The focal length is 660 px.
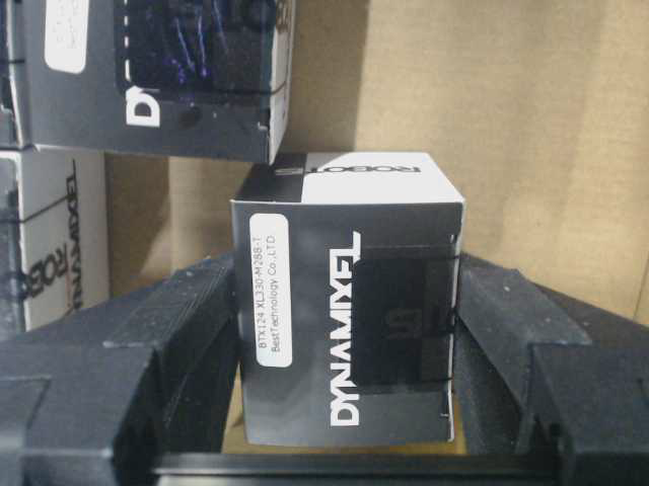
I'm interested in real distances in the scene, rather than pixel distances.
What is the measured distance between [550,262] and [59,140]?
0.136m

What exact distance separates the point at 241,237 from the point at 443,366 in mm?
52

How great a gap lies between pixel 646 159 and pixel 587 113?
0.022 m

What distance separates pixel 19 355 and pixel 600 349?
0.255ft

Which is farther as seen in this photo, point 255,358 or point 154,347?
point 255,358

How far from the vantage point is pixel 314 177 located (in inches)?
6.03

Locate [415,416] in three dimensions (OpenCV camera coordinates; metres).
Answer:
(0.021, 0.037, 0.149)

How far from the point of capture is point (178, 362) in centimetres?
10.6

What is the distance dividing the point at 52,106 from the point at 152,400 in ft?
0.208

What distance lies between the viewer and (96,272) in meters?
0.181

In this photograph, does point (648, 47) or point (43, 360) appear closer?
point (43, 360)

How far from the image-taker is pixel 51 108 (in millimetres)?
124

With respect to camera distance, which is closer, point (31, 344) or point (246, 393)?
point (31, 344)

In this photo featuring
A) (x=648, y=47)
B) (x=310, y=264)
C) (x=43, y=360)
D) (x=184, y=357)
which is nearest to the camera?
(x=43, y=360)

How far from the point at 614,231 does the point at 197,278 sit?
0.125 metres

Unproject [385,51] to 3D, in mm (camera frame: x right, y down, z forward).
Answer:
(17, -53, 172)

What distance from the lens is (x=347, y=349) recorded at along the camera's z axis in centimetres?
14.3

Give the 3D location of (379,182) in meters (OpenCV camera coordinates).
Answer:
(0.013, -0.016, 0.150)

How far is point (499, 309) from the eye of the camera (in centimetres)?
10.7

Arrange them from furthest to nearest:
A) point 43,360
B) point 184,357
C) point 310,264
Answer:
1. point 310,264
2. point 184,357
3. point 43,360

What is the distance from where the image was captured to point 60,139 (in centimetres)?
12.6

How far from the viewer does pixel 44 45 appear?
12.0 cm

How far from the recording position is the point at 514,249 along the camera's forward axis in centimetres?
19.1
